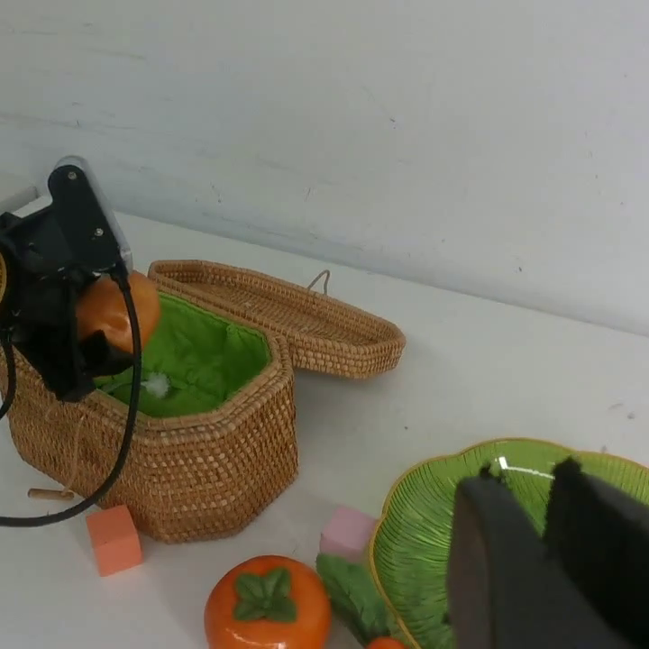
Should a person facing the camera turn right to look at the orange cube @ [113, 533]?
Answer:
yes
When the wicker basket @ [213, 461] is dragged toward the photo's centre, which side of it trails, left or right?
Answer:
left
